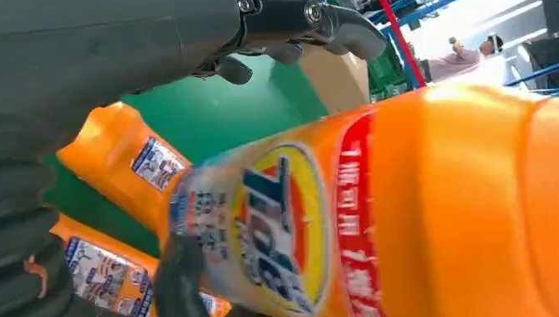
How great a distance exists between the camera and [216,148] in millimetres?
532

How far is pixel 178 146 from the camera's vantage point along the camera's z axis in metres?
0.468

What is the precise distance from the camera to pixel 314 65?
0.886 meters

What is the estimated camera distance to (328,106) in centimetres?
96.2

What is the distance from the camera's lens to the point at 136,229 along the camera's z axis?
0.376 meters

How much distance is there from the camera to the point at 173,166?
14.72 inches

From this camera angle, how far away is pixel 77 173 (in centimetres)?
33.3

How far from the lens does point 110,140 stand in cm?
32.3
